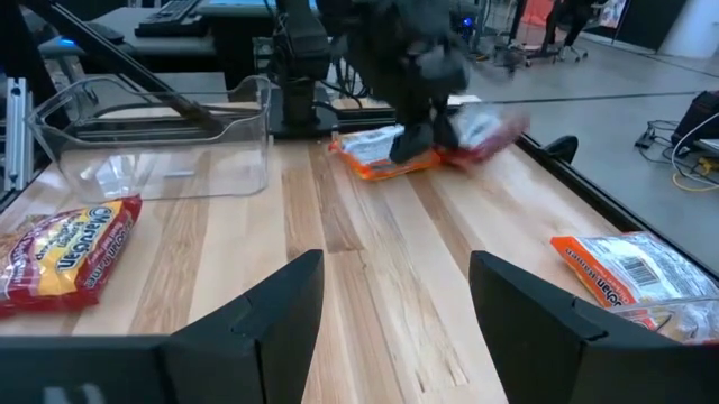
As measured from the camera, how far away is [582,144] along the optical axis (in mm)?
3115

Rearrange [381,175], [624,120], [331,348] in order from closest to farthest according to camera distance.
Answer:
[331,348] → [381,175] → [624,120]

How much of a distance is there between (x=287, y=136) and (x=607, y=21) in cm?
740.2

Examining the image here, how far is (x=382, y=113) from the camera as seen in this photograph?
70.0 cm

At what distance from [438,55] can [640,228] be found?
0.319 meters

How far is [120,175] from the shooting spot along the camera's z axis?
0.441 metres

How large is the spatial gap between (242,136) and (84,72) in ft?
2.186

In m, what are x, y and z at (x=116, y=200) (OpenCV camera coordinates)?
(-0.276, -0.006, 0.400)

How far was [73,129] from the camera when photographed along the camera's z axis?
52.8 cm

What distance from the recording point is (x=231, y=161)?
481 millimetres

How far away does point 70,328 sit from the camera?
11.92 inches

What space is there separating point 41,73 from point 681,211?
10.188 ft

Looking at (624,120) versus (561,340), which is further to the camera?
(624,120)

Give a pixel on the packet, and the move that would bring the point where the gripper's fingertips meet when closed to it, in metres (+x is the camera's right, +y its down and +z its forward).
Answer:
[483,128], offset (0.180, -0.142, 0.475)

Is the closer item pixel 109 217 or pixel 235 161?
pixel 109 217

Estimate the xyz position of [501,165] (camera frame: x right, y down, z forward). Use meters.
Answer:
(0.218, -0.064, 0.580)

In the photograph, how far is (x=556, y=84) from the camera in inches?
177.88

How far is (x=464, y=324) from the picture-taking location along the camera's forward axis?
326 mm
